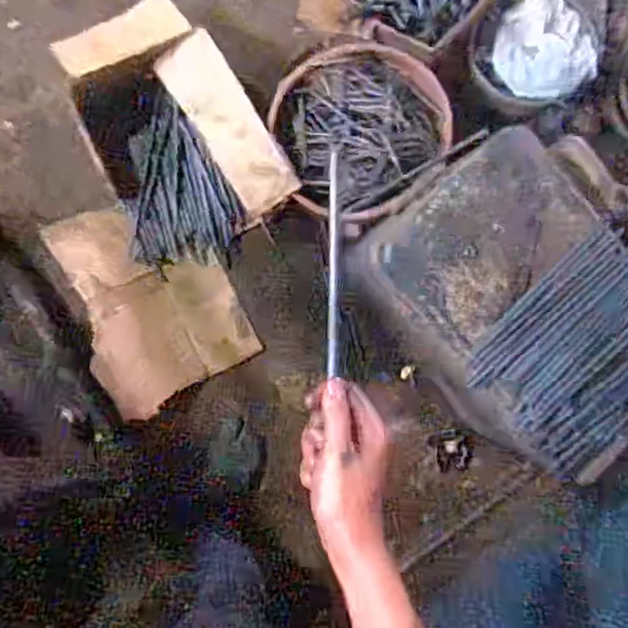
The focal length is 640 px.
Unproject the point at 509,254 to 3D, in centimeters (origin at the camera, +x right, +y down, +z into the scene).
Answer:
(28.9, -8.9, 96.1)

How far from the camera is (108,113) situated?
111.2cm

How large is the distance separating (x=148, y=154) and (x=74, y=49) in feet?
0.696

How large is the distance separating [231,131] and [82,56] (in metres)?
0.283

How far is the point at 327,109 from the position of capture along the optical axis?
1126 millimetres

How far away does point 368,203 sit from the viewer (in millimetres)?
1110

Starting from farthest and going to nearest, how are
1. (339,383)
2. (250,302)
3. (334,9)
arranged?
(250,302) > (334,9) > (339,383)

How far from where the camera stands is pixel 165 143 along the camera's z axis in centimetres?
116.1

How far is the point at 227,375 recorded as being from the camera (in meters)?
1.217

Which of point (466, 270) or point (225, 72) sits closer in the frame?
point (466, 270)

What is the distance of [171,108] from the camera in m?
1.144

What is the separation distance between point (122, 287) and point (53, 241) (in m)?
0.150

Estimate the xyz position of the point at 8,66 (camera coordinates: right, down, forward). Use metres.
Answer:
(-0.588, -0.478, 1.191)

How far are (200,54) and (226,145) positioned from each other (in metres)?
0.164

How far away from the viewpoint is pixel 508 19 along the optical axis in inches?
46.43

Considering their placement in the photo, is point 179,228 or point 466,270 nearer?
point 466,270

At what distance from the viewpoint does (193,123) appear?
3.799 feet

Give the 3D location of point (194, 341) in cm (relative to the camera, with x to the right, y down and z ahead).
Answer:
(-23.3, 5.3, 122.9)

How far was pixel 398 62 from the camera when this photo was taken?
3.621 ft

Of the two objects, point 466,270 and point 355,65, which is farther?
point 355,65

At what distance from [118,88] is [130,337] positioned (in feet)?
1.459

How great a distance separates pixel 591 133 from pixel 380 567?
1.280 metres

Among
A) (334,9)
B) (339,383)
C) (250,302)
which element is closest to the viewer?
(339,383)
